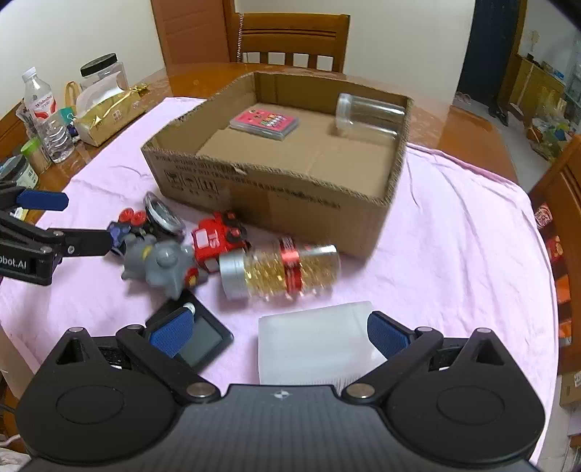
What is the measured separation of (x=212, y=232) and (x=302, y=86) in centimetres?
28.2

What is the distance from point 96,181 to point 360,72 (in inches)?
80.32

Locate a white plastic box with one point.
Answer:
(316, 341)

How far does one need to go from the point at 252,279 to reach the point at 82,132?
499mm

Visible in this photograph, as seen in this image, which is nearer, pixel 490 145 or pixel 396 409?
pixel 396 409

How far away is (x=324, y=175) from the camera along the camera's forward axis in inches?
11.37

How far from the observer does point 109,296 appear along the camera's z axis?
0.23 m

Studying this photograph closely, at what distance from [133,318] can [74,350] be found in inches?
6.65

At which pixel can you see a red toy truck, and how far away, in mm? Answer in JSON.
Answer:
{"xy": [218, 236], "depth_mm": 234}

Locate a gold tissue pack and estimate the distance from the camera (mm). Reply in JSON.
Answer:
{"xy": [105, 116], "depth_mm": 384}

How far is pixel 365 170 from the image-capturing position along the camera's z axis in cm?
29.4

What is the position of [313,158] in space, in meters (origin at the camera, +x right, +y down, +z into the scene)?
(0.037, -0.109, 0.310)

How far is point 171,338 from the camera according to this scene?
10.5 centimetres

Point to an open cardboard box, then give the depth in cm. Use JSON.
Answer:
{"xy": [276, 192], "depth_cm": 21.7}

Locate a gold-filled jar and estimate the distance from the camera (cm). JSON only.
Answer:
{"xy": [280, 271], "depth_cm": 20.0}

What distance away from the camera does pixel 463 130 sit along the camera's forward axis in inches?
15.68

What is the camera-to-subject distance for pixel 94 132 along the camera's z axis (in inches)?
14.94

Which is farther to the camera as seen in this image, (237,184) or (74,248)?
(237,184)

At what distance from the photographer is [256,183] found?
8.56 inches

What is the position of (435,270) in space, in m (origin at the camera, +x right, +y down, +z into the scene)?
(0.150, 0.021, 0.234)

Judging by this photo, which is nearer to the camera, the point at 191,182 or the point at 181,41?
the point at 191,182

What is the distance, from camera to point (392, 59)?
4.866 feet

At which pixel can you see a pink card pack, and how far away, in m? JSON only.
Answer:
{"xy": [265, 122], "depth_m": 0.344}
